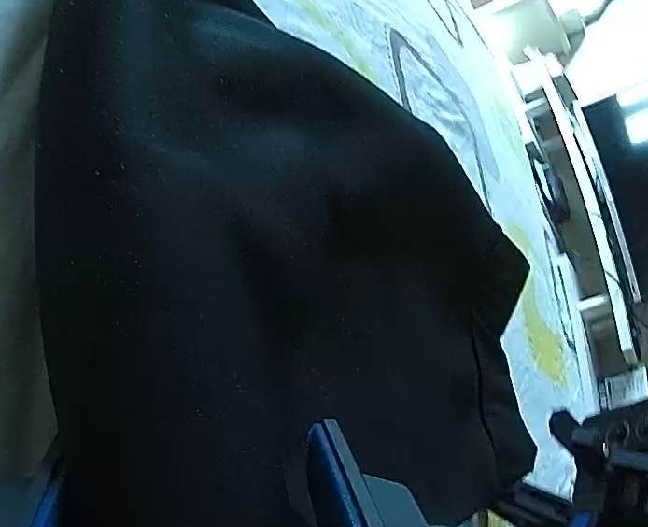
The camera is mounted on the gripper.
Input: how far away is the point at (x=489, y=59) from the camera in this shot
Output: About 1174 mm from the camera.
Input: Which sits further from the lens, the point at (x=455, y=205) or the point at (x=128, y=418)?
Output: The point at (x=455, y=205), by depth.
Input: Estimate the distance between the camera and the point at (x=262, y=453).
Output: It's roughly 130 mm from the lens.
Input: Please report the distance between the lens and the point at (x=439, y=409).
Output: Around 241 mm.
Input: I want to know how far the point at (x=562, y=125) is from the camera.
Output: I'd estimate 2047 mm.
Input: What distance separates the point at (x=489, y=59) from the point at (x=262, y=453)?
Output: Best guess: 1215 mm.
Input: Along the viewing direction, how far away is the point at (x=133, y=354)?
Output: The point at (x=133, y=354) sits about 110 mm away.
